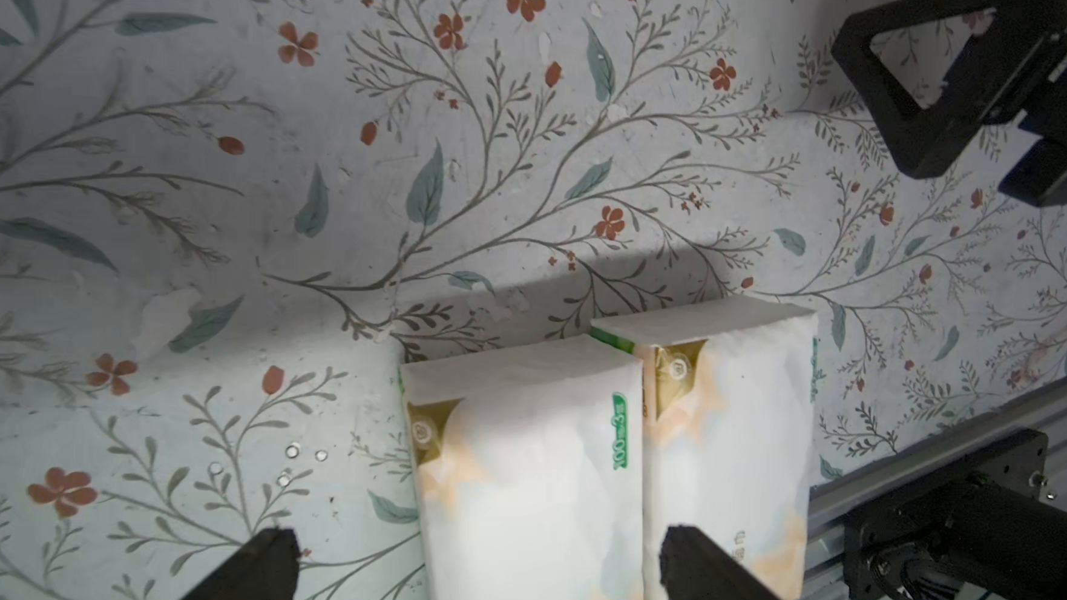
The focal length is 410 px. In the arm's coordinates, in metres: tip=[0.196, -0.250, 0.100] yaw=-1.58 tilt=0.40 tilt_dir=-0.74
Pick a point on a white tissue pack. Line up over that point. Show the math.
White tissue pack: at (524, 419)
Spot straight below the gripper: (457, 462)
Error right in the image ≈ 0.023 m
Error up in the image ≈ 0.011 m
Image right, in the arm's axes = (cos(yaw), sin(yaw)) = (cos(-1.58), sin(-1.58)) = (-0.009, -1.000)
Image up, in the arm's axes = (-sin(yaw), cos(yaw)) = (1.000, -0.009)
Move = error right * image right + error up * image up = 0.023 * (-0.009, -1.000) + 0.011 * (1.000, -0.009) = (0.011, -0.023) m
New position = tip + move = (0.196, -0.250) + (0.011, -0.023) = (0.207, -0.273) m
Length of the move = sqrt(0.011^2 + (-0.023)^2) = 0.025 m
Lined up to begin with (within 0.02 m)? 0.025 >= 0.02, so no
